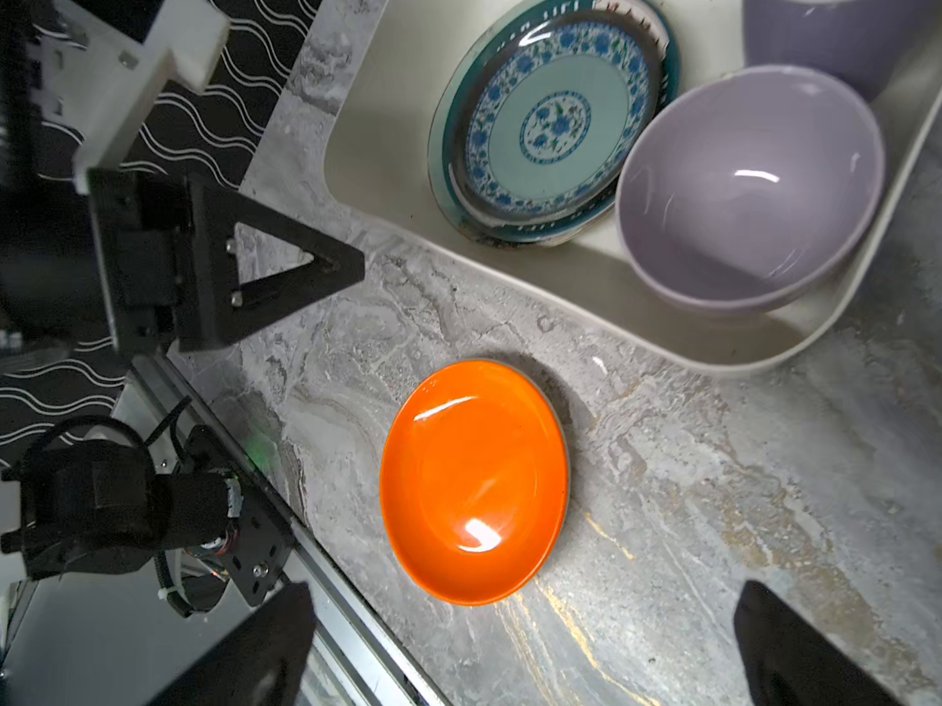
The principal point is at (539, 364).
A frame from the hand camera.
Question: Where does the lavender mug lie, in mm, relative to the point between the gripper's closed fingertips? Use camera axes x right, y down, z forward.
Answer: [141, -185, 94]

